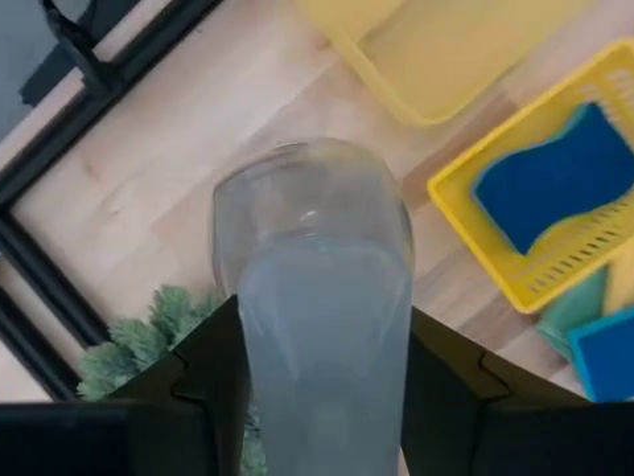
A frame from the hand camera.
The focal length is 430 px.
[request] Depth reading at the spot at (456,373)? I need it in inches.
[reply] 2.7
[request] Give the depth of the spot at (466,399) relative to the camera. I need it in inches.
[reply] 2.6
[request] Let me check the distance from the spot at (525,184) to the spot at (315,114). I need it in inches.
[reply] 6.6
